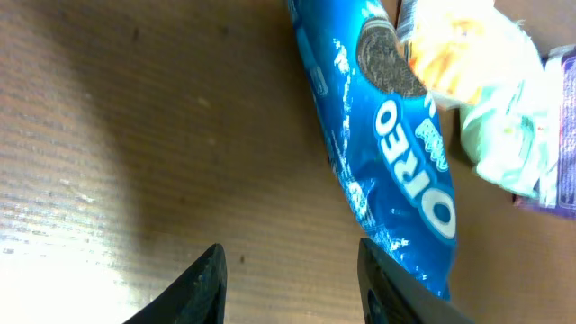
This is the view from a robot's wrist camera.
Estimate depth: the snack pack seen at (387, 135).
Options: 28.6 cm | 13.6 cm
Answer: 13.6 cm
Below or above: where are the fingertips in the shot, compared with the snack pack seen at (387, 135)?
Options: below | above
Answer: below
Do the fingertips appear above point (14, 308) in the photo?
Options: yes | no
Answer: yes
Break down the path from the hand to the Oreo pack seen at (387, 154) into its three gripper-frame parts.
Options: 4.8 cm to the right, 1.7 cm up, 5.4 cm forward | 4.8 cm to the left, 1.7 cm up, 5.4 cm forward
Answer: 4.8 cm to the right, 1.7 cm up, 5.4 cm forward
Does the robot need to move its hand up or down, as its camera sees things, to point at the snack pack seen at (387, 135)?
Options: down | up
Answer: up
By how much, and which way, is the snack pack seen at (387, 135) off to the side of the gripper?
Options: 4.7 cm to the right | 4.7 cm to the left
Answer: 4.7 cm to the right
